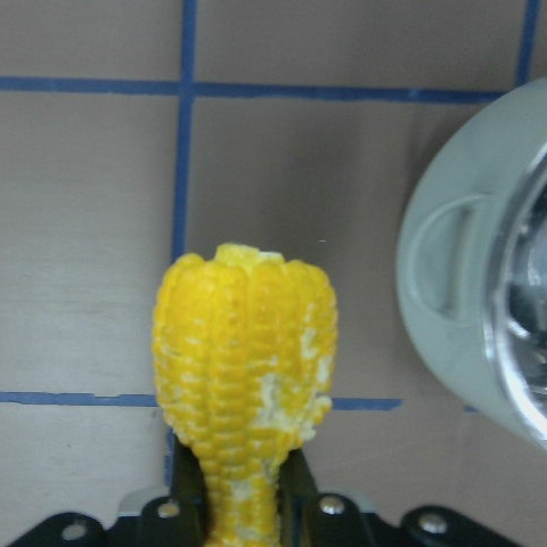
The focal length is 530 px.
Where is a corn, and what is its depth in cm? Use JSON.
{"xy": [243, 347], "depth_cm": 13.0}
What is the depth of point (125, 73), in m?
0.36
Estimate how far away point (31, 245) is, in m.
0.38
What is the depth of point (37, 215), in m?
0.38
